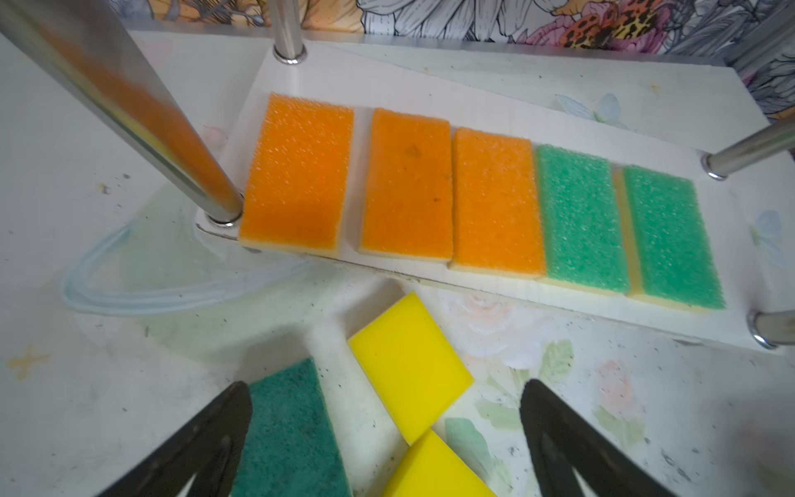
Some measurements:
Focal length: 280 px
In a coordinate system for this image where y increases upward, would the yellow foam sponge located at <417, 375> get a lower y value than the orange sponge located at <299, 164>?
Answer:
Yes
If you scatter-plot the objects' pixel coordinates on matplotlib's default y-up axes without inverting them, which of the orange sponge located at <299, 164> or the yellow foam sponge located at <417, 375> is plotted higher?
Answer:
The yellow foam sponge
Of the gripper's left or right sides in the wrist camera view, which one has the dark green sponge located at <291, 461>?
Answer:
Left
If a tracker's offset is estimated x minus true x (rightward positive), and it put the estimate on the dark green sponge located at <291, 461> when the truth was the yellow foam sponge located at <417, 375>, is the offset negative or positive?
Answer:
Negative
